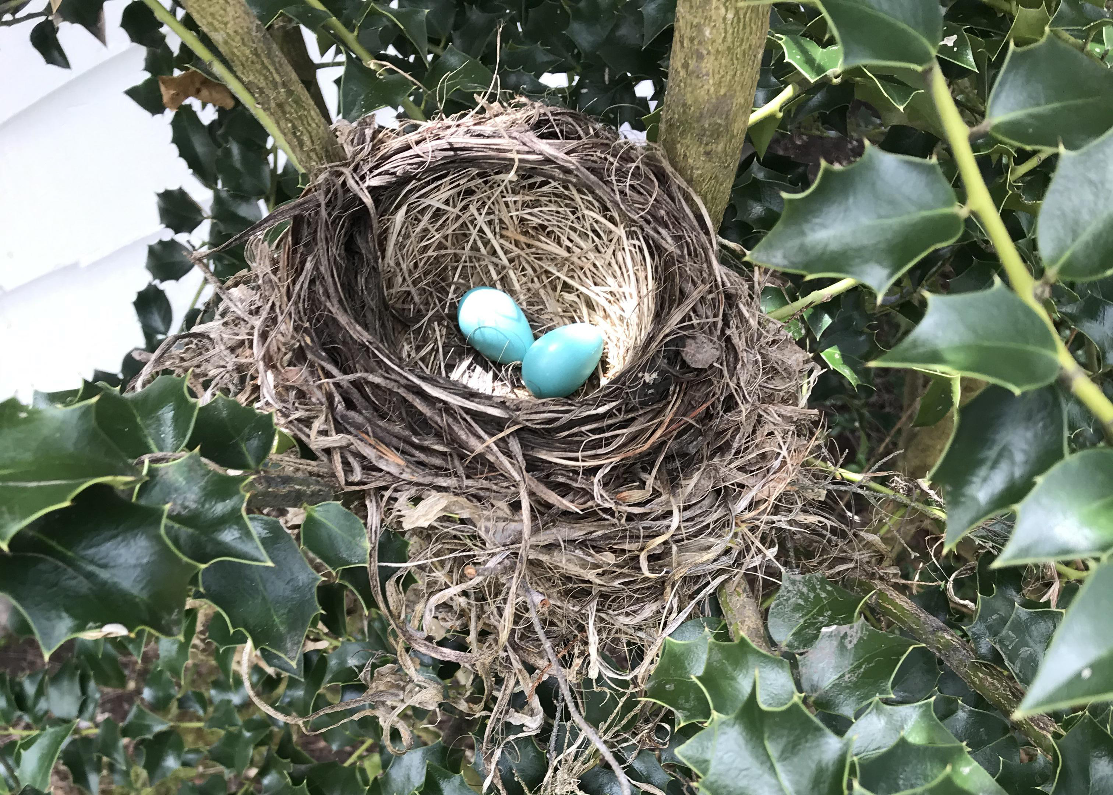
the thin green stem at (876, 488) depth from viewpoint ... 0.241 metres
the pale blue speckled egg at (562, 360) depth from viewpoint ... 0.298 metres
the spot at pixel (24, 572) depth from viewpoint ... 0.134 metres
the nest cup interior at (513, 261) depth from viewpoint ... 0.337 metres
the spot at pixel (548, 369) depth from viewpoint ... 0.301 metres
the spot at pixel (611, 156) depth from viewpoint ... 0.268 metres
